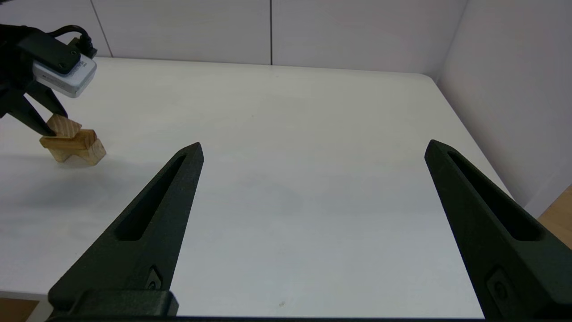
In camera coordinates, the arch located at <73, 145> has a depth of 40.0 cm.
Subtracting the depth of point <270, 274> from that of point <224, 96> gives 26.8 cm.
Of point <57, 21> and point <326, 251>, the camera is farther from point <57, 21>.
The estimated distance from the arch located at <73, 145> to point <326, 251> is 37.3 cm.
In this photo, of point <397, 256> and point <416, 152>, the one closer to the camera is point <397, 256>.
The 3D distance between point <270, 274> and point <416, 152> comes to 32.3 cm.
